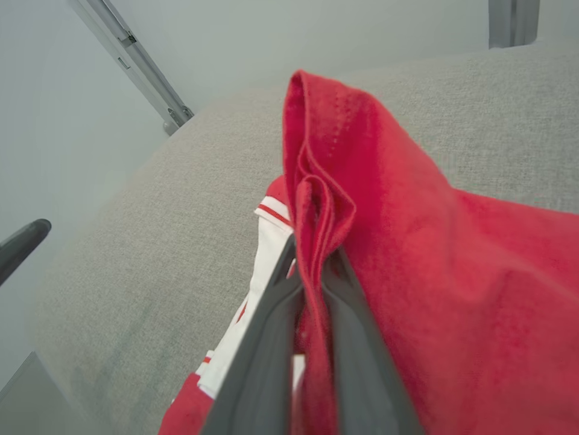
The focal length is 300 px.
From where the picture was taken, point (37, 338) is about 33.4 cm away.
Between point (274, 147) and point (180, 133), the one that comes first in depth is point (274, 147).
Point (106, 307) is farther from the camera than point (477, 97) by 5.9 cm.
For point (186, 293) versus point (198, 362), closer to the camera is point (198, 362).
